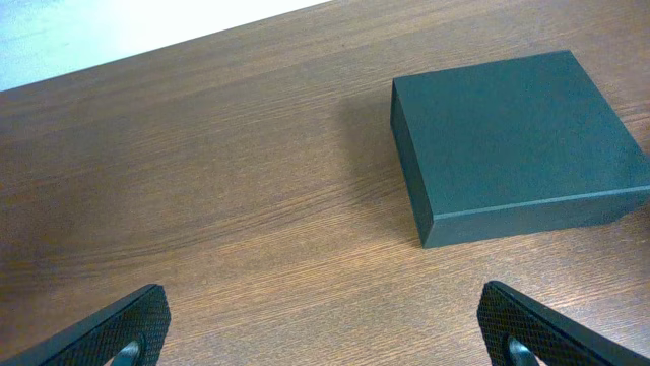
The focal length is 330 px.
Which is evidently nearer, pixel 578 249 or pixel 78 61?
pixel 578 249

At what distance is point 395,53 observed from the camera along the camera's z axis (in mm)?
526

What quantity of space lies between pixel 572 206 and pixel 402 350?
0.688 ft

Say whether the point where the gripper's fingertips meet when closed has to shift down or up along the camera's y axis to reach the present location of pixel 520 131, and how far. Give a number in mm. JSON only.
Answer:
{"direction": "up", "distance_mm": 86}

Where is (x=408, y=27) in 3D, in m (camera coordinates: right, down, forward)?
(0.139, -0.262, 0.552)

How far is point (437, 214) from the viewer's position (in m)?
0.297

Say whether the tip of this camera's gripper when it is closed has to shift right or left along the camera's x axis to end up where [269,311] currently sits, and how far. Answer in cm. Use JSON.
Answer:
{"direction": "left", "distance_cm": 6.0}

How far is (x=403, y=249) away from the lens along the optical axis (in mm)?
370

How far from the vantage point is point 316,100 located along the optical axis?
49.6 centimetres

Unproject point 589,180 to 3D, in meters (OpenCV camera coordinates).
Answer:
(0.239, -0.003, 0.296)

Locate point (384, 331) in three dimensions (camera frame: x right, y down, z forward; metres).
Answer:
(0.059, 0.149, 0.331)

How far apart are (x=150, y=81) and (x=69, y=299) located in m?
0.359

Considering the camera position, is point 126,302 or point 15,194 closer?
point 126,302

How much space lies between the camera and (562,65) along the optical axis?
1.200 feet

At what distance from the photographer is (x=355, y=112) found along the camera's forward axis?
0.475 metres

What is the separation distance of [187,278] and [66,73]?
50.0 cm

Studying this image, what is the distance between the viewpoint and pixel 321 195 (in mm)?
415

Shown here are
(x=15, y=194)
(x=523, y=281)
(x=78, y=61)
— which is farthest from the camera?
(x=78, y=61)

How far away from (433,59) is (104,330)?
53.8cm

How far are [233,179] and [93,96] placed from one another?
0.335m

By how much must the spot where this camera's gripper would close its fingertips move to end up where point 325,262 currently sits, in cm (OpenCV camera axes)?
(0.0, 5.5, 27.7)

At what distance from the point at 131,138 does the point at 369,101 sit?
366 millimetres

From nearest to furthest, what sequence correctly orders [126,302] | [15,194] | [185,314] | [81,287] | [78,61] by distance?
[126,302]
[185,314]
[81,287]
[15,194]
[78,61]

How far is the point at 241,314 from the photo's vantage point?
35.6 centimetres

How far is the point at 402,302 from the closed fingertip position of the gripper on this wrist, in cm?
27.5

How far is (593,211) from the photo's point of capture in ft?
1.053

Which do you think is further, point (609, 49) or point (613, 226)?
point (609, 49)
